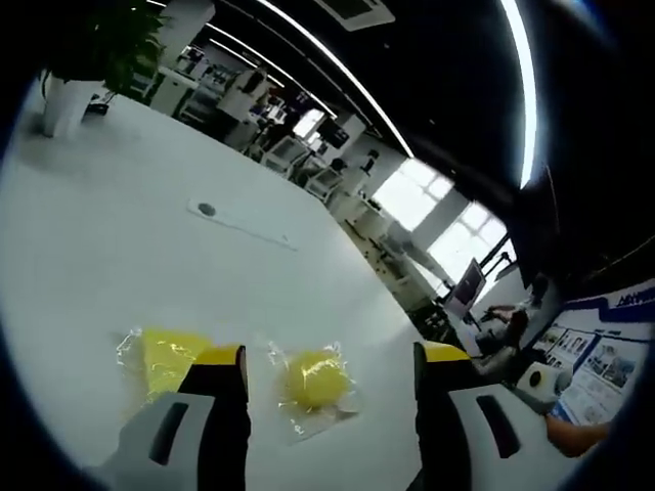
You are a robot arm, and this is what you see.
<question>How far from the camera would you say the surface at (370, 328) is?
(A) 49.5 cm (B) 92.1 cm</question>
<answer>A</answer>
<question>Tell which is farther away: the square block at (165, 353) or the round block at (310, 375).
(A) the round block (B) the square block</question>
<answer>A</answer>
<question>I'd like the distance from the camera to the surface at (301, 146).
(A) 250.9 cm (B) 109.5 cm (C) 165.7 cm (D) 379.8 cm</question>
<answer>A</answer>
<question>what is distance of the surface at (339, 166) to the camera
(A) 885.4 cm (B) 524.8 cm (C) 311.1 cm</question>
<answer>C</answer>
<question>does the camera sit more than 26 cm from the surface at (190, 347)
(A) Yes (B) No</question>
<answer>B</answer>
